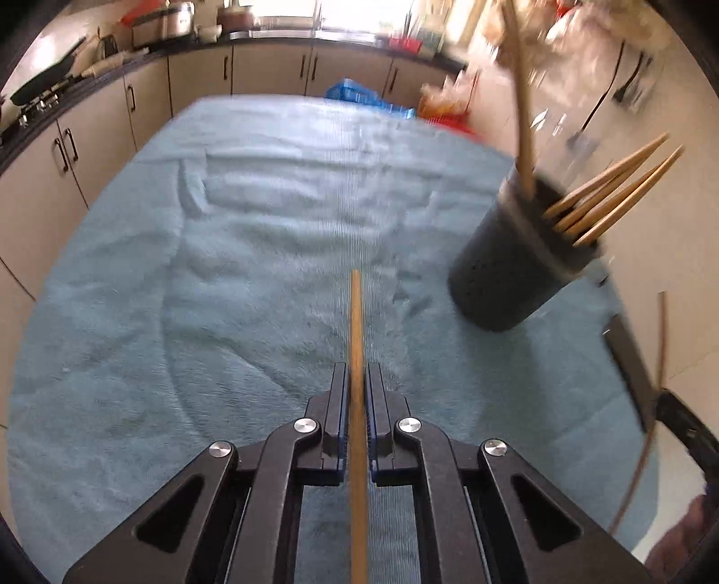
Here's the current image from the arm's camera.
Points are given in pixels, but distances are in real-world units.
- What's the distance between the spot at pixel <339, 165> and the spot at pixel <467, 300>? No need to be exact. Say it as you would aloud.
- nineteen centimetres
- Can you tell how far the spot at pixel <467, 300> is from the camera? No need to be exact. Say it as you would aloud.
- nineteen centimetres
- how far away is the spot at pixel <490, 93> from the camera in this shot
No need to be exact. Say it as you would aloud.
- seventy-six centimetres
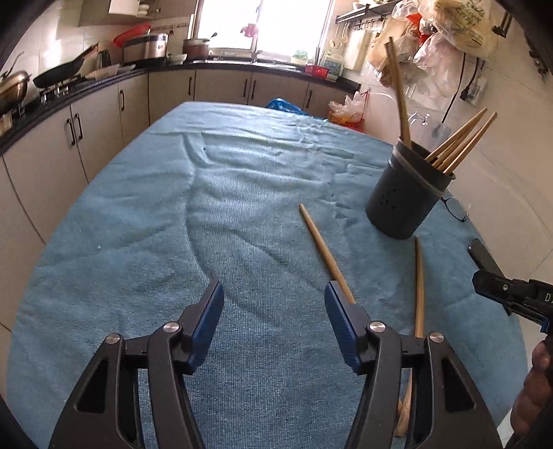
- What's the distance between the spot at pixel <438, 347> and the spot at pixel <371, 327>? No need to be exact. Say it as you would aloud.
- three centimetres
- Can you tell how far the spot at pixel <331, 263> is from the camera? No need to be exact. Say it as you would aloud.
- eighteen centimetres
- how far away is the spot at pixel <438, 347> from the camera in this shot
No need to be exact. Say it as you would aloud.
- five centimetres
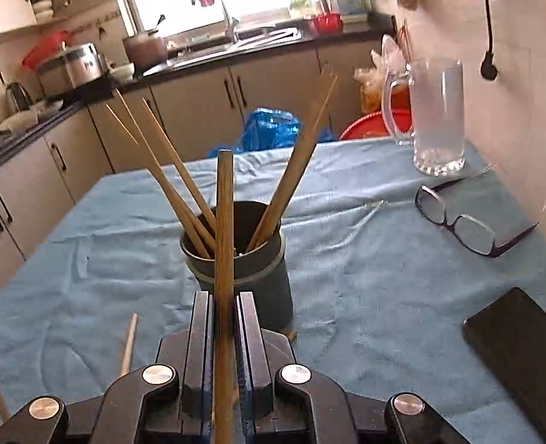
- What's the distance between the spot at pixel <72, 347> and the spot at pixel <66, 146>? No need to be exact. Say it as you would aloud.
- one hundred thirty-two centimetres
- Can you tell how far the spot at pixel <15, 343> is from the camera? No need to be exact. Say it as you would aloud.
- thirty-three centimetres
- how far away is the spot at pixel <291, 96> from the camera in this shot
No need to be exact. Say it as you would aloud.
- one hundred forty-five centimetres
